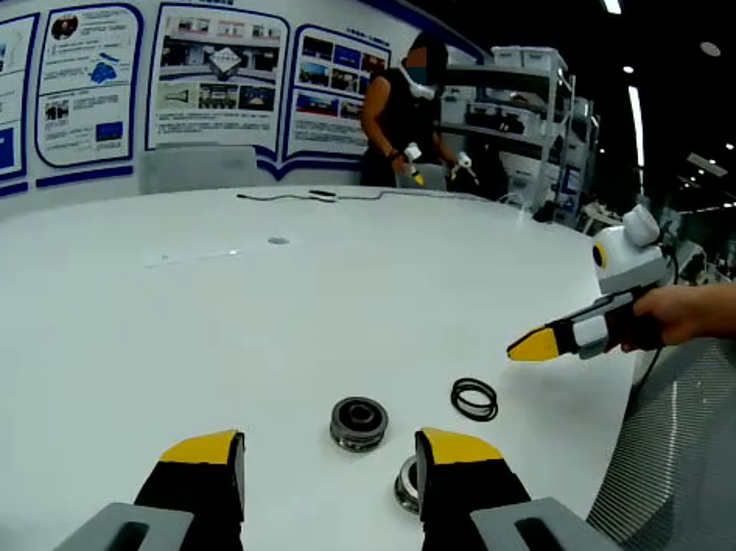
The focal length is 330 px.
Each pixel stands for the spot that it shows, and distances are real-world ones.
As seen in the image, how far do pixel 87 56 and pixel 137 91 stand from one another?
1.452 ft

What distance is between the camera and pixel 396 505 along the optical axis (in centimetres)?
17.7

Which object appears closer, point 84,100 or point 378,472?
point 378,472

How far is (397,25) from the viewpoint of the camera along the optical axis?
2397 millimetres

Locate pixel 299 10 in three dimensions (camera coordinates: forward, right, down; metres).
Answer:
(1.809, -0.426, -1.962)

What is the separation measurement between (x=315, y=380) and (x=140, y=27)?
225.5 centimetres

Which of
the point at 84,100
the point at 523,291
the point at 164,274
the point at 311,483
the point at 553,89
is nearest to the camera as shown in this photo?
the point at 311,483

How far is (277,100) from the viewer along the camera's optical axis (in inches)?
81.32

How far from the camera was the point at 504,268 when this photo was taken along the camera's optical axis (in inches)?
25.87

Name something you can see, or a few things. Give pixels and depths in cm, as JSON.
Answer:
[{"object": "person", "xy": [411, 117], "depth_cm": 159.8}]

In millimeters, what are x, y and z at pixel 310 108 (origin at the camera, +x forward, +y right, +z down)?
(2259, -407, -1281)

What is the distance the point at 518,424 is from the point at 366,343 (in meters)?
0.179

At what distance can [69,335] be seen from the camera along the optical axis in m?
0.242

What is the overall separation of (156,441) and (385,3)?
327.6cm

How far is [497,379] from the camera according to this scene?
1.039 feet

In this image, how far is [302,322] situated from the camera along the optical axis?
1.185 ft

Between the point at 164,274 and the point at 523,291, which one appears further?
the point at 523,291

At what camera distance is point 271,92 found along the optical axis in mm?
2007
